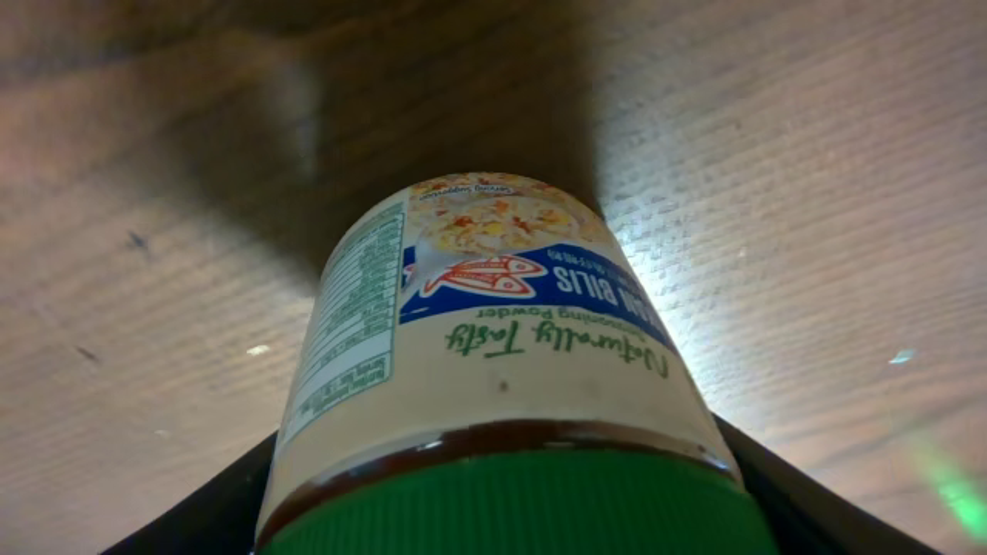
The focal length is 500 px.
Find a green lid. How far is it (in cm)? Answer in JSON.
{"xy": [543, 501], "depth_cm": 5.0}
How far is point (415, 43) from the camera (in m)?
0.083
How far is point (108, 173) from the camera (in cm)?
8.9
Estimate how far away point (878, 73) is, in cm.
9.4
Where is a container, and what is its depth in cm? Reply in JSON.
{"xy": [498, 426], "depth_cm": 5.5}
